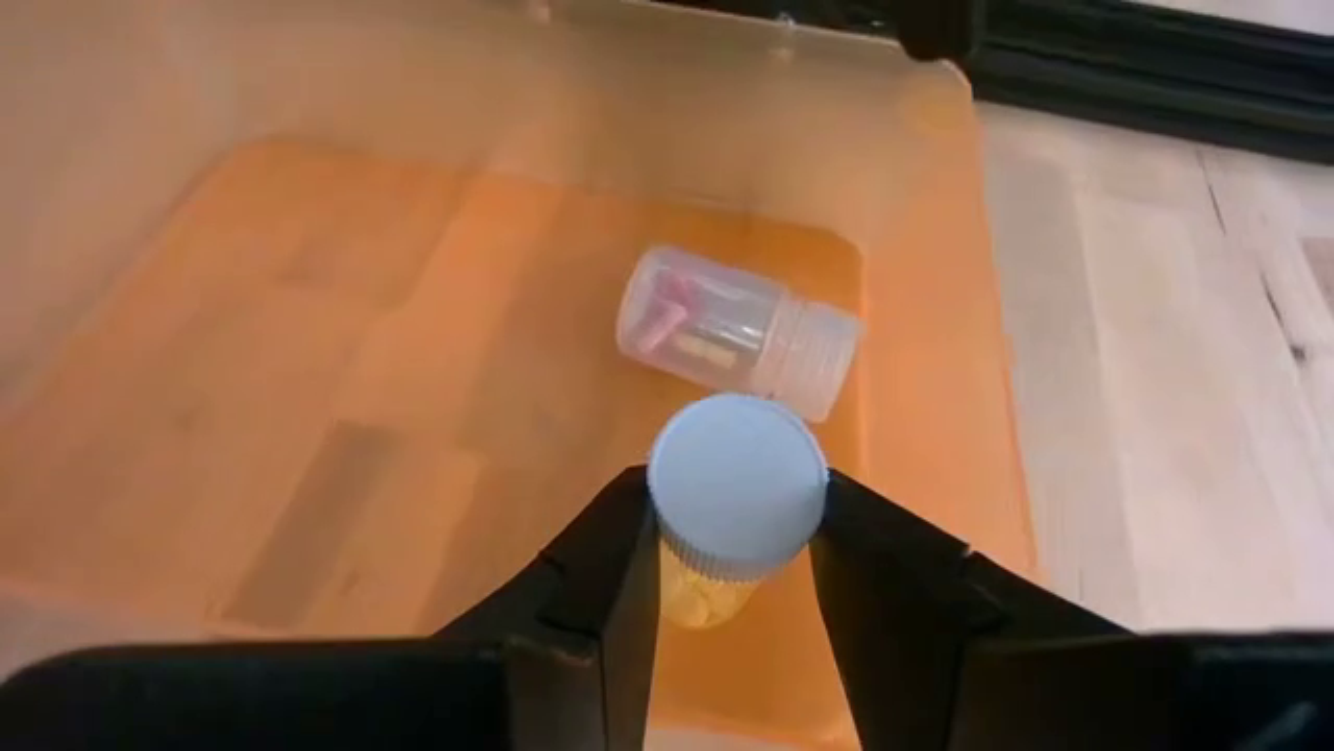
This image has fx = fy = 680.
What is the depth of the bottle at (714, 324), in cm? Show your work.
True span ≈ 6.5 cm
Opposite edges: (624, 294), (847, 369)
Span in pixels = √((847 − 624)² + (369 − 294)²) = 235 px
Depth = focal length × true span / span in pixels = 680 × 6.5 / 235 = 18.8 cm
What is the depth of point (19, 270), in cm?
18.3
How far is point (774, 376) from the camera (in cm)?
18.4
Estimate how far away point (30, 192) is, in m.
0.182
